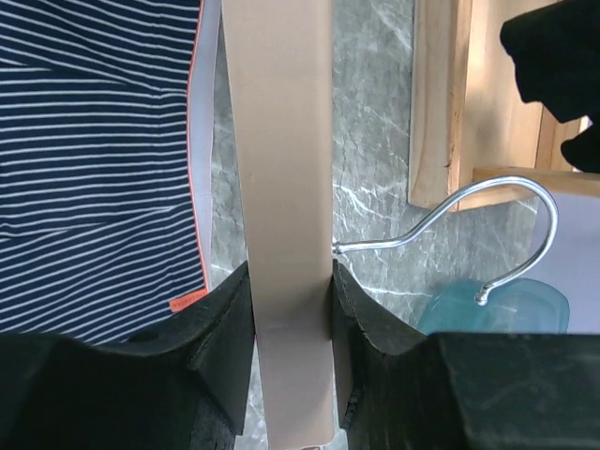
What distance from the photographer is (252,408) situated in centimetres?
35.2

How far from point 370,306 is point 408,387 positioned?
0.048 meters

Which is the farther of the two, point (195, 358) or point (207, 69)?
point (207, 69)

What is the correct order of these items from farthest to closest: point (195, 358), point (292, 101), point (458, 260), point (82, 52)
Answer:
point (458, 260)
point (82, 52)
point (292, 101)
point (195, 358)

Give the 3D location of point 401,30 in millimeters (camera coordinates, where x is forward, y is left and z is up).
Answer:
(341, -88, 180)

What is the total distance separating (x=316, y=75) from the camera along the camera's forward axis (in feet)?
0.317

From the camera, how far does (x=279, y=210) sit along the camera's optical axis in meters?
0.111

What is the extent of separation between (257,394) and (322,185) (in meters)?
0.303

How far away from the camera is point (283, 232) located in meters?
0.114

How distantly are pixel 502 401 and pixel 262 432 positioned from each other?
1.290ft

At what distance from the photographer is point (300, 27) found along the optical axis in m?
0.092

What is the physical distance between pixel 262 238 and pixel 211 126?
0.188m

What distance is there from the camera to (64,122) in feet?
0.744

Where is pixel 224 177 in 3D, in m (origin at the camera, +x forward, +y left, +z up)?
(0.290, 0.065, 0.036)

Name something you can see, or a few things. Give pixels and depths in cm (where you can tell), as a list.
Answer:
- hanger (281, 142)
- underwear (94, 169): 24.0 cm

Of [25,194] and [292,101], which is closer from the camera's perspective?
[292,101]

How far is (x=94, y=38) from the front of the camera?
0.741 ft

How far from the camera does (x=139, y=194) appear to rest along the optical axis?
256 mm
